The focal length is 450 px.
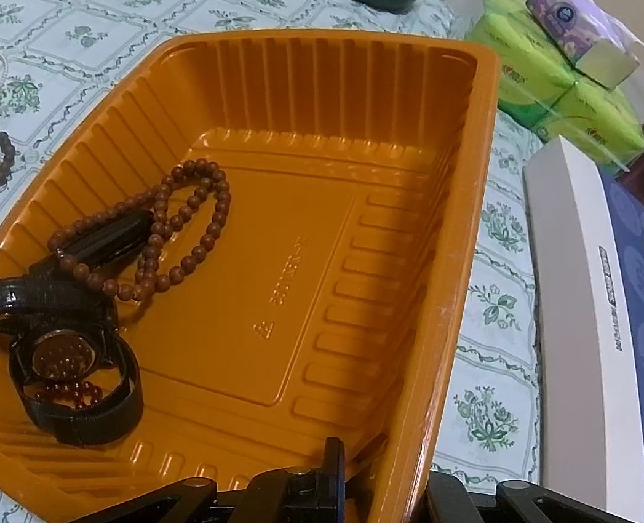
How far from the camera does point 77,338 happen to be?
177 millimetres

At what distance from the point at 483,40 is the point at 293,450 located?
45.0 cm

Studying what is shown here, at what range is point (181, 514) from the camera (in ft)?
0.22

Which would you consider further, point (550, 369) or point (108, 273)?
point (550, 369)

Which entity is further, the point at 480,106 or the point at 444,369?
the point at 480,106

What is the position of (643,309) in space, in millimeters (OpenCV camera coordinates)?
(278, 31, 328)

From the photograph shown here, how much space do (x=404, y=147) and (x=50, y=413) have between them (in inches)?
8.94

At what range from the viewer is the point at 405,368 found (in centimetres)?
12.1

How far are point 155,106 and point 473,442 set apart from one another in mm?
285

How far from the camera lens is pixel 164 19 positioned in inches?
13.88

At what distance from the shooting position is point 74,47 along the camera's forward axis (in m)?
0.30

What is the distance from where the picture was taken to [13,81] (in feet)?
0.88

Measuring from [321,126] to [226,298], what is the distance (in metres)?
0.12

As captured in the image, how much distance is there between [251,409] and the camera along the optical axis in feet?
0.59

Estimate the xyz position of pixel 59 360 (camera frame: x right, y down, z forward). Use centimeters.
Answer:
(-11.3, 3.8, 17.1)

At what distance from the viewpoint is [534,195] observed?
394mm

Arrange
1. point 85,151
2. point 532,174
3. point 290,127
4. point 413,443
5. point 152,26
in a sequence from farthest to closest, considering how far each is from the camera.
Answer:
point 532,174, point 152,26, point 290,127, point 85,151, point 413,443

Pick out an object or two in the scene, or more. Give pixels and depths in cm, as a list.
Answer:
- watch (66,359): 17.3 cm
